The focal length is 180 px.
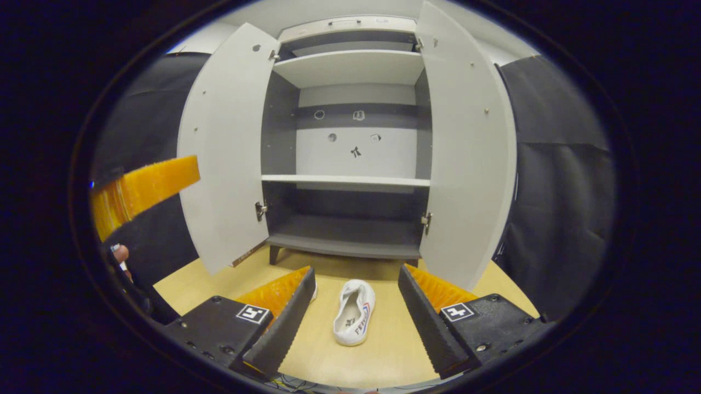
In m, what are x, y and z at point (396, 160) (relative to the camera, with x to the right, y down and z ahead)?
(0.184, -0.229, 0.630)

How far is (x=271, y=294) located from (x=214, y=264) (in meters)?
0.360

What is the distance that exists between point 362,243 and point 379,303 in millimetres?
209

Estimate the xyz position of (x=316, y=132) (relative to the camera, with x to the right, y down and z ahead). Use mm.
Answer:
(-120, -367, 638)

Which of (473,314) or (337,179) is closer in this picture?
(473,314)

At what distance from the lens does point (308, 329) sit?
344 millimetres

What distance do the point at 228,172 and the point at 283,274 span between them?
16.34 inches

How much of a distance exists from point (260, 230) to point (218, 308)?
1.631ft

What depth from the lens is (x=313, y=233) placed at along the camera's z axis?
1.924 feet

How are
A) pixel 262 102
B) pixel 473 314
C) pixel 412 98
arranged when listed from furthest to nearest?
pixel 412 98, pixel 262 102, pixel 473 314

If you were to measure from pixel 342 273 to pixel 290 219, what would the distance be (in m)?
0.315

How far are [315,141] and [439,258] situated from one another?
622 millimetres

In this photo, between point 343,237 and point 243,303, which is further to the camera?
point 343,237

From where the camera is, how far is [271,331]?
6.2 cm

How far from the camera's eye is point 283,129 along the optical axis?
557mm

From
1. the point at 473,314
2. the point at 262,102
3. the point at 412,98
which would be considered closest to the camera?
the point at 473,314

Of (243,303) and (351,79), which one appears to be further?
(351,79)

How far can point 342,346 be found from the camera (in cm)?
29.6

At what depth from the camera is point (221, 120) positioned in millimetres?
276

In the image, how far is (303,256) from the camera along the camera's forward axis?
2.213 ft

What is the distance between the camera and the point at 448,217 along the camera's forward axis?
307 millimetres

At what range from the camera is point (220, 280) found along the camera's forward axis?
0.486m

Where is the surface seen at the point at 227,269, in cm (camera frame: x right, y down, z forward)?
(-46.9, 24.5, 55.4)
